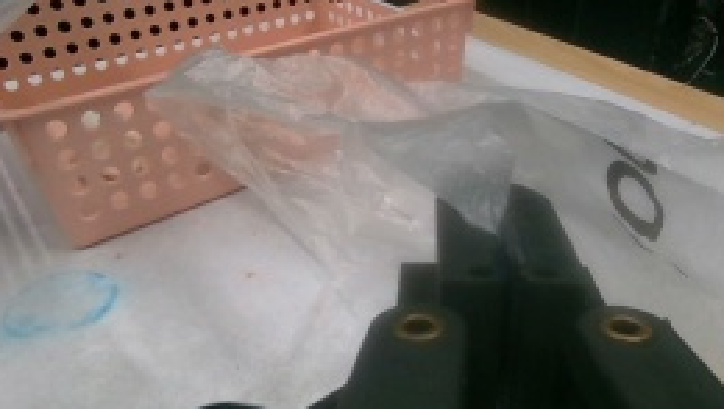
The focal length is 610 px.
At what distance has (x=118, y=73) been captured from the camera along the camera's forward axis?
48.8 centimetres

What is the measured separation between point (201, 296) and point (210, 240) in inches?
1.69

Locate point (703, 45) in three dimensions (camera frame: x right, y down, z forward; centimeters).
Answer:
(102.4, -47.9, 170.9)

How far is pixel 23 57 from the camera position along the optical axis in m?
0.46

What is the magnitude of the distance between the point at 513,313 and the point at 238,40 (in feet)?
1.62

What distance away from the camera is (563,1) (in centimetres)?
138.7

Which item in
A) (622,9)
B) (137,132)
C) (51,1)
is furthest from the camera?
(622,9)

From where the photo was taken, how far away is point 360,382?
6.4 cm

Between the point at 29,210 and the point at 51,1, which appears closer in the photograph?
the point at 29,210

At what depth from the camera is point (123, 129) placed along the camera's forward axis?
1.007 ft

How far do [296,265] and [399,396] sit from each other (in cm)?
24.9

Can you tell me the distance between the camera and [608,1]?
141.0 cm

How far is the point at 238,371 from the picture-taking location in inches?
10.03

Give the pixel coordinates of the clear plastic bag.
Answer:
(407, 143)

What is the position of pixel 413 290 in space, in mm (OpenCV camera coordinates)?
(8, 13, 88)

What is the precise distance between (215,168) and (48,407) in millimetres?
144

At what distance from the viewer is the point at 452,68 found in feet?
1.38

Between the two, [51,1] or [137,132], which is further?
[51,1]
